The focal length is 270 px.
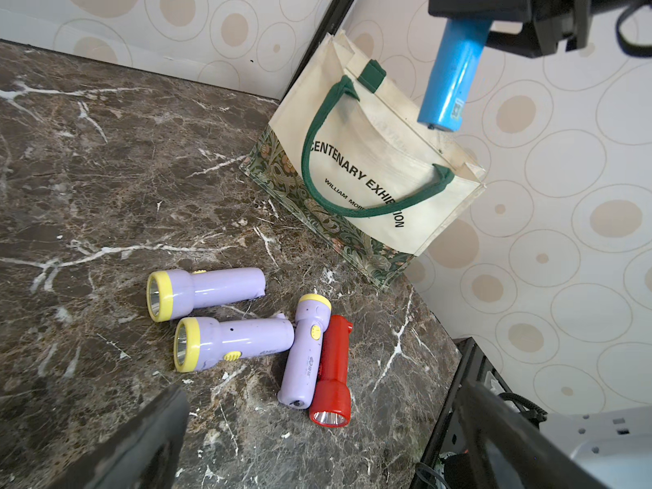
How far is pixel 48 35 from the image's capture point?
38.8cm

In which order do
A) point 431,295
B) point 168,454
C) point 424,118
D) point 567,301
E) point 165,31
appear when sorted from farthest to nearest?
point 431,295
point 567,301
point 165,31
point 424,118
point 168,454

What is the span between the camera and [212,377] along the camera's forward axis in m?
0.274

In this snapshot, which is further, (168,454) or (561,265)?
(561,265)

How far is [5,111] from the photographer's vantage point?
29.5cm

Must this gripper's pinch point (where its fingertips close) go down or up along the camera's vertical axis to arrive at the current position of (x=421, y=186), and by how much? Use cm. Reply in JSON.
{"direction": "up", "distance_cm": 12.2}

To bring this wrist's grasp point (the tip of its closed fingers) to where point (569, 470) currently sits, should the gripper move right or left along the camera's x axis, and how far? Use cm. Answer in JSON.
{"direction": "right", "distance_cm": 5.4}

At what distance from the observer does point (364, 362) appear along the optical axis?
0.399m

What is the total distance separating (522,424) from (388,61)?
68.3 centimetres

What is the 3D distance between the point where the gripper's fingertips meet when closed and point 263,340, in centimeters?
21.1

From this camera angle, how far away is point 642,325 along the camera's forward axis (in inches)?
17.86

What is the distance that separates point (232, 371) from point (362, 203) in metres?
0.261

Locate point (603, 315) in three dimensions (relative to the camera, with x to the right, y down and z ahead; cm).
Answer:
(48.1, 11.5, 48.0)

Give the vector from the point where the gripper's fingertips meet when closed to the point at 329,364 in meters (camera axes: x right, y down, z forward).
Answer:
(0.004, 0.082, 0.228)

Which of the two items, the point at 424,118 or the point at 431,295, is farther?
the point at 431,295

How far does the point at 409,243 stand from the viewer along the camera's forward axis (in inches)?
17.71

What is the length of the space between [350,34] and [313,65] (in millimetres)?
362

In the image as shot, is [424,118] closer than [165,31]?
Yes

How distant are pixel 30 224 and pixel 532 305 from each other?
751mm

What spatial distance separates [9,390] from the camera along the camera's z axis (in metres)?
0.193

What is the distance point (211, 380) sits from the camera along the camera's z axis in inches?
10.71

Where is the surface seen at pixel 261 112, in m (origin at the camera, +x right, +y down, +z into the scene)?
(-0.148, -0.280, 0.619)

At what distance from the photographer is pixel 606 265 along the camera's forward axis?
0.464 m

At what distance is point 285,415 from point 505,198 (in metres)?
0.520

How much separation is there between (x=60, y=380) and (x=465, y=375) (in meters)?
0.583

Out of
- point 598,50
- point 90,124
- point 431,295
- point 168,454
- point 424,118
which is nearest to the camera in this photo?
point 168,454

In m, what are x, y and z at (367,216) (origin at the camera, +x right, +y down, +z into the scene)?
(0.060, -0.037, 0.395)
